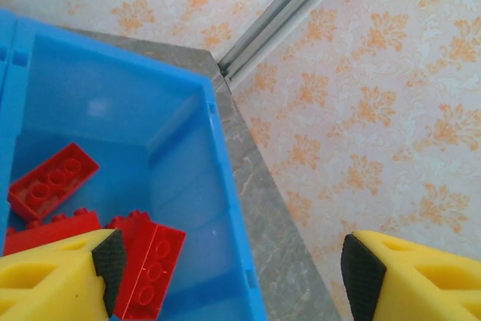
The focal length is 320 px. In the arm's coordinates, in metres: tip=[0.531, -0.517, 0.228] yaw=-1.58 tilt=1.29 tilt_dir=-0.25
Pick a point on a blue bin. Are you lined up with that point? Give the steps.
Blue bin: at (141, 114)
Going straight down, the gripper lands: below the picture
Gap right in the picture ≈ 0.005 m
Gap up in the picture ≈ 0.173 m
Picture right, in the arm's axes = (cos(yaw), sin(yaw)) = (cos(-1.58), sin(-1.58)) = (-0.009, -1.000)
Picture up, in the arm's axes = (-sin(yaw), cos(yaw)) = (1.000, -0.009)
Move = gap right × picture right + gap up × picture up = 0.005 × (-0.009, -1.000) + 0.173 × (1.000, -0.009) = (0.173, -0.007) m
New position = tip + move = (0.531, -0.517) + (0.173, -0.007) = (0.704, -0.524) m
Distance to move = √(0.173² + (-0.007)²) = 0.173 m
Lined up (within 0.02 m)? 0.173 ≥ 0.02, so no
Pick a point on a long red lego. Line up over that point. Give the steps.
Long red lego: at (48, 185)
Going straight down, the gripper lands: below the picture
Gap right in the picture ≈ -0.040 m
Gap up in the picture ≈ 0.093 m
Picture right, in the arm's axes = (cos(yaw), sin(yaw)) = (cos(-1.58), sin(-1.58)) = (-0.009, -1.000)
Picture up, in the arm's axes = (-sin(yaw), cos(yaw)) = (1.000, -0.009)
Move = gap right × picture right + gap up × picture up = -0.040 × (-0.009, -1.000) + 0.093 × (1.000, -0.009) = (0.093, 0.039) m
New position = tip + move = (0.531, -0.517) + (0.093, 0.039) = (0.624, -0.478) m
Distance to move = √(0.093² + 0.039²) = 0.101 m
Lined up before moving (within 0.02 m)? 0.101 ≥ 0.02, so no
